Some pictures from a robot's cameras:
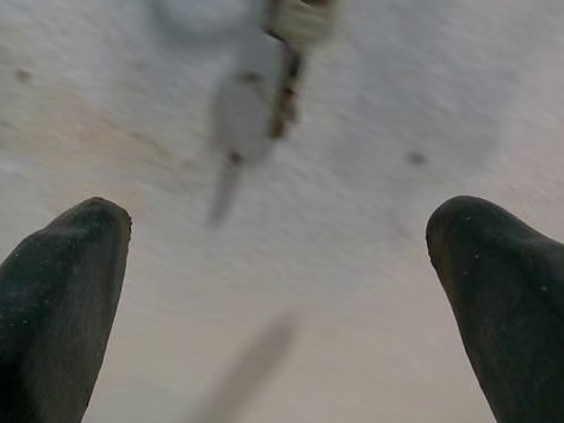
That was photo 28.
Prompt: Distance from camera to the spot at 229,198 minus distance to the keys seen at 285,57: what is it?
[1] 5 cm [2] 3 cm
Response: 2

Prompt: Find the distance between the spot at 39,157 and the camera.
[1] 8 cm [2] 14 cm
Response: 2

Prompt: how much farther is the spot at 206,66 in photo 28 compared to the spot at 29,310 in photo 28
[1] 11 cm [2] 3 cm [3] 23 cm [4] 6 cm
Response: 4

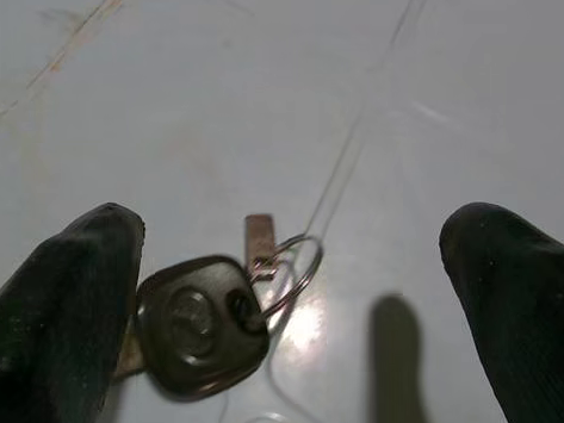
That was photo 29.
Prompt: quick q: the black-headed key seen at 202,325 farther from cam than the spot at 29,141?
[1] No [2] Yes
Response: 1

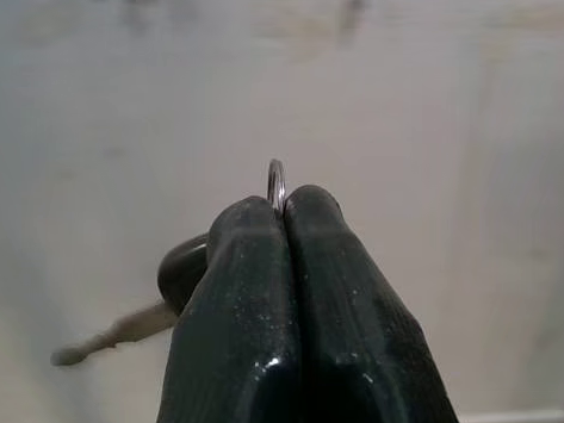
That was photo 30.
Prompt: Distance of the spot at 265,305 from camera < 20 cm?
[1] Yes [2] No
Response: 1

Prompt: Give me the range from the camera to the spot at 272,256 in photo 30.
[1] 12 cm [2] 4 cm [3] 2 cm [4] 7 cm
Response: 4

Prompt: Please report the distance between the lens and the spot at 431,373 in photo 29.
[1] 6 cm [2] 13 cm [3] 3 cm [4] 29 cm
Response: 2

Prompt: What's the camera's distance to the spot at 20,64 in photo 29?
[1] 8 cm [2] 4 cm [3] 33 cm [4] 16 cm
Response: 4

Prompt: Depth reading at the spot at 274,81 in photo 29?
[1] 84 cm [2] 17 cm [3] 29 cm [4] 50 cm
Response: 2

